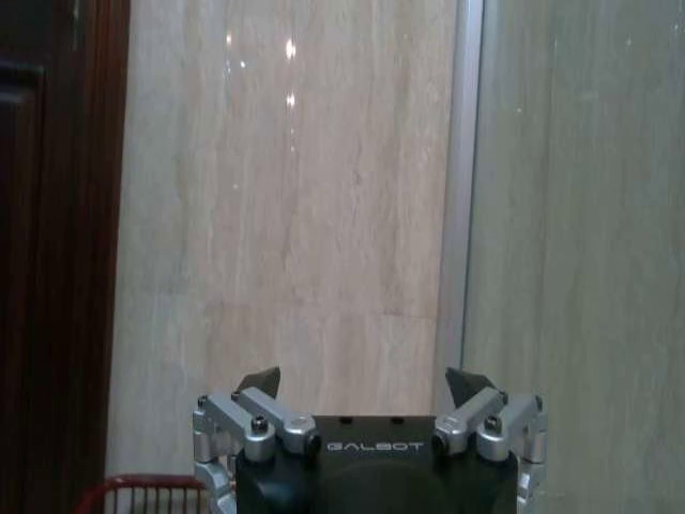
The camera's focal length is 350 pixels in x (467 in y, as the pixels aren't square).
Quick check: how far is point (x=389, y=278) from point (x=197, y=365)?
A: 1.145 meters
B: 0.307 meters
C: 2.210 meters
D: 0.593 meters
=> B: 0.307 meters
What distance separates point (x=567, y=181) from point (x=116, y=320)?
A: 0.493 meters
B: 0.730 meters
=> B: 0.730 meters
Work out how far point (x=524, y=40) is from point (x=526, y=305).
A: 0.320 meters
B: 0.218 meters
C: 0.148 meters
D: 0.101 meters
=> A: 0.320 meters
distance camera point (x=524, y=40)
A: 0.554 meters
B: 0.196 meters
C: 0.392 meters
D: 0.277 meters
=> A: 0.554 meters
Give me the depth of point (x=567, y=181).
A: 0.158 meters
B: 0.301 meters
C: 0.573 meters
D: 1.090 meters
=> C: 0.573 meters
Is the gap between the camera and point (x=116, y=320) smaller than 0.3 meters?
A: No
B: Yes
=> A: No
